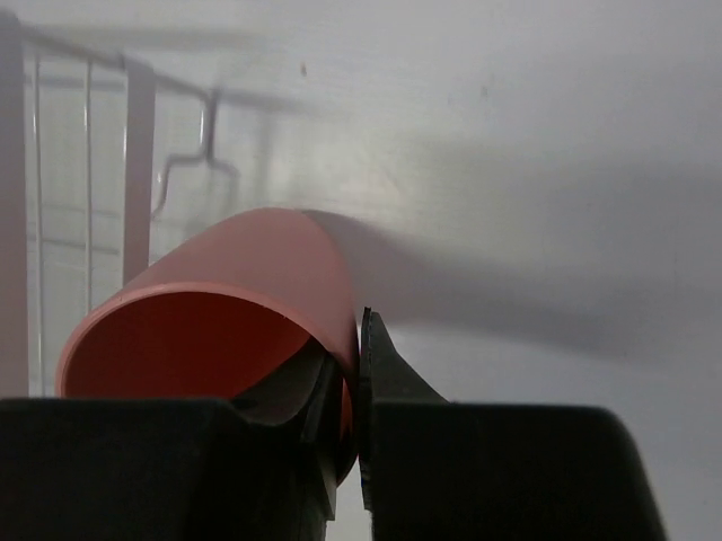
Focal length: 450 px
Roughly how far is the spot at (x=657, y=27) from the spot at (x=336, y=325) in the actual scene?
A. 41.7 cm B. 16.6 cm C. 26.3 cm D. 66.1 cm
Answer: B
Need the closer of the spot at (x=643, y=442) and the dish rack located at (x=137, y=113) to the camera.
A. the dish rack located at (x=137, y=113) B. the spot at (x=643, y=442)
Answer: B
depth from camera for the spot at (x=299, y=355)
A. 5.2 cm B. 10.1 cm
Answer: B
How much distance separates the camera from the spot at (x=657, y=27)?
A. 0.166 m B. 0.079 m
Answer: A
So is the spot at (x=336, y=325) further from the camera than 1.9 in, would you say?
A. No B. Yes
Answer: B
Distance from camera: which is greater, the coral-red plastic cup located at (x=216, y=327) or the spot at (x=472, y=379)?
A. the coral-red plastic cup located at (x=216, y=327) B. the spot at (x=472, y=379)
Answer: B
